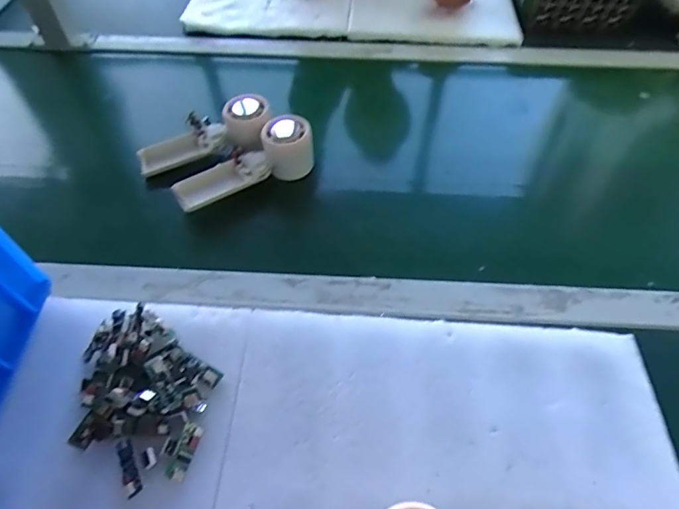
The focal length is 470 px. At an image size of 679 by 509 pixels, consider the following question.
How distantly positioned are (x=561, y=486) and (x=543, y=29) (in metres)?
0.733

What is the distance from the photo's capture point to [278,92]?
1.174m

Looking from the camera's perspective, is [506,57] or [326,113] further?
[326,113]

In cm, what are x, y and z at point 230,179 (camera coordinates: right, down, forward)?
(-12.5, -8.7, 54.4)

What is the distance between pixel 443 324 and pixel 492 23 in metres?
0.587

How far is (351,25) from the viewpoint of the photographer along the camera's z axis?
2.547 ft

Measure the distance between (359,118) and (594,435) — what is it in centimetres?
116.8

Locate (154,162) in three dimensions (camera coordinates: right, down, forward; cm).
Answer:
(-23.5, -11.6, 60.0)

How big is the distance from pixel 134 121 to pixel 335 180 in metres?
0.594

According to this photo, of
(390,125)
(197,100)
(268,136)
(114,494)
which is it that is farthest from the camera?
(390,125)

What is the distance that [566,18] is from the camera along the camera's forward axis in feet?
2.553

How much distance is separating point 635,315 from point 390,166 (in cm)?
115.5

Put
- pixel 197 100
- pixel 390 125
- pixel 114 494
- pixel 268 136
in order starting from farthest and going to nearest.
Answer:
pixel 390 125
pixel 197 100
pixel 268 136
pixel 114 494

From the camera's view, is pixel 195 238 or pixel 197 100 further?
pixel 197 100

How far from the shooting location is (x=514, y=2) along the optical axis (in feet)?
2.639

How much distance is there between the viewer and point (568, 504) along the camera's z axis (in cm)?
32.9

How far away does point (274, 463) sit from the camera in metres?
0.344

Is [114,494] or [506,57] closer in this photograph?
[114,494]

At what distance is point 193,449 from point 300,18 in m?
0.696

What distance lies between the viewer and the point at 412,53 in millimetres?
745

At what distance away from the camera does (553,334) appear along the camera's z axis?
1.345ft

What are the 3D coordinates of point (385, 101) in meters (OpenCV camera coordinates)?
(0.136, -0.452, 1.399)

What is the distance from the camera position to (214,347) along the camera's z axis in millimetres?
393
